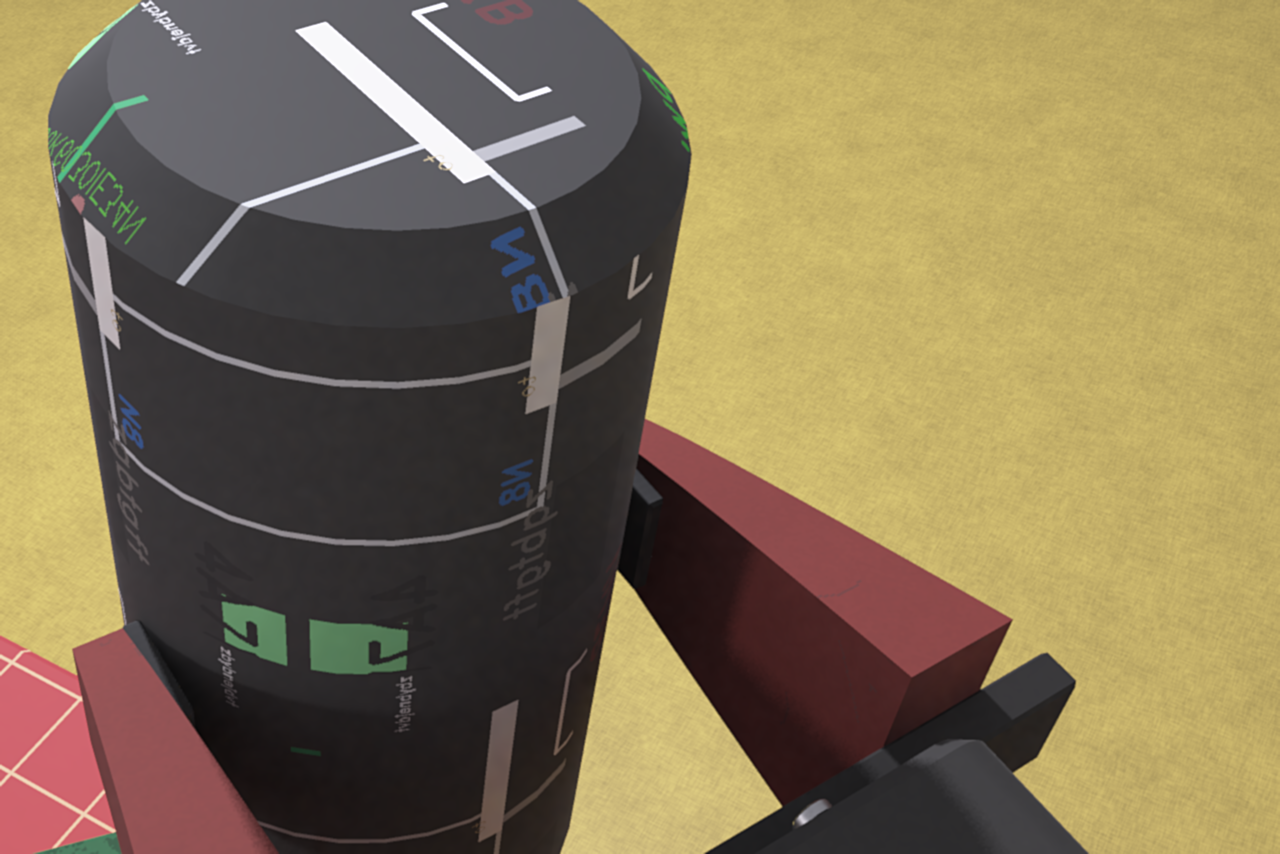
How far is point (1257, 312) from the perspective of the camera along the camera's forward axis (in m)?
1.867

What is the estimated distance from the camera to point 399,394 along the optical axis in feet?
0.469

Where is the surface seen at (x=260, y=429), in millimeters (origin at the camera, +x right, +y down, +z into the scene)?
(-35, 0, 147)

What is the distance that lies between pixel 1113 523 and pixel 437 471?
1.597 m

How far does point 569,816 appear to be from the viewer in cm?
23.6

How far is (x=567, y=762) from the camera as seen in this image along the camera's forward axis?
8.44 inches

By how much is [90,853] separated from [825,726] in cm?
23.8

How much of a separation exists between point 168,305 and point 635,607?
1.490 meters

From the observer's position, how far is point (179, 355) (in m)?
0.144

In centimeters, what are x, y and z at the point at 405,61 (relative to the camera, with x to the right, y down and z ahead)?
(-2.3, -3.6, 15.6)

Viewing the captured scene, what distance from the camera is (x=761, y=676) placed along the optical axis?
20.3 cm

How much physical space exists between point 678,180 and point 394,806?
8.6 cm

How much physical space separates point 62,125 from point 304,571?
49mm

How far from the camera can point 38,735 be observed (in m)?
0.424

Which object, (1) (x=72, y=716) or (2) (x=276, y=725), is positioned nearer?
(2) (x=276, y=725)

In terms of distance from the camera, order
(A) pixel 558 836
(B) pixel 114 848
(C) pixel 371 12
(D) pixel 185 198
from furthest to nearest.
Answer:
(B) pixel 114 848, (A) pixel 558 836, (C) pixel 371 12, (D) pixel 185 198

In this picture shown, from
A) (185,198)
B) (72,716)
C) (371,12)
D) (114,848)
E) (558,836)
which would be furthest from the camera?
(72,716)

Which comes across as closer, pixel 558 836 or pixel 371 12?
pixel 371 12

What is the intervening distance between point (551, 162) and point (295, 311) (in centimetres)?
2.8

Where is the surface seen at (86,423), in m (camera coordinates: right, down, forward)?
(-0.648, -0.004, 1.845)

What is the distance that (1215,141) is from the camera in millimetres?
2097

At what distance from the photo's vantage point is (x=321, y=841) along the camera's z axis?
19.6 cm
